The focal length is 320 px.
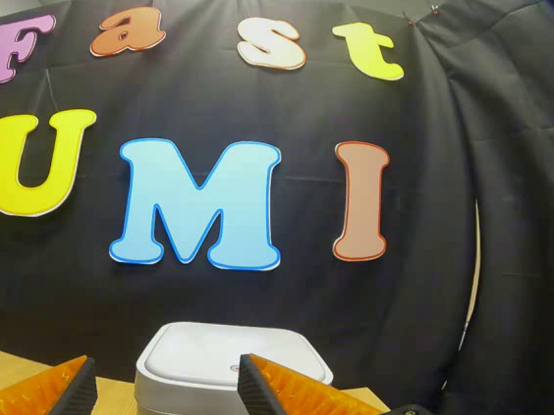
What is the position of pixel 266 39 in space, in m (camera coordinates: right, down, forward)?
(0.014, -0.522, 0.762)

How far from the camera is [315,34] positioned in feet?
2.632

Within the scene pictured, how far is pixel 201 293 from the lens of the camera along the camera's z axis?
0.595m

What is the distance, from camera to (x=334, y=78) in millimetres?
761

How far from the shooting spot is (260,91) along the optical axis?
70.4cm

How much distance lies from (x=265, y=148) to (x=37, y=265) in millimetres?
588

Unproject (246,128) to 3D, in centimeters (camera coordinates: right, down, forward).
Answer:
(-6.0, -19.8, 67.0)

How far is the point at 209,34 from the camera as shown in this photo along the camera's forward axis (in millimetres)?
732

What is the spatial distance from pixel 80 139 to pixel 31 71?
350mm

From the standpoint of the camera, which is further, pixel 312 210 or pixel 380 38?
pixel 380 38

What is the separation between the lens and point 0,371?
40.1 centimetres

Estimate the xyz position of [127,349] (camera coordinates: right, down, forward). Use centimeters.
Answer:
(-30.7, 36.0, 56.2)

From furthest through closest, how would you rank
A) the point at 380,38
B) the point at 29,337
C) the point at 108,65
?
the point at 380,38 → the point at 108,65 → the point at 29,337

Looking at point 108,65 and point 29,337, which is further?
point 108,65

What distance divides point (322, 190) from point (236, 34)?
0.531 m

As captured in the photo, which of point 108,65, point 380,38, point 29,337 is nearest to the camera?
point 29,337

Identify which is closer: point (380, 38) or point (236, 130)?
point (236, 130)

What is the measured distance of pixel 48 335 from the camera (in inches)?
20.68

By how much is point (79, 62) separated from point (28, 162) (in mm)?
356

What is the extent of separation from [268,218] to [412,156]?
0.439 m

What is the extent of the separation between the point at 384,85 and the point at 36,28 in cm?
105.7

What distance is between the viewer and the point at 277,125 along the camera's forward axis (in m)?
0.688

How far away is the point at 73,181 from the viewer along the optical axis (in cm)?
55.8
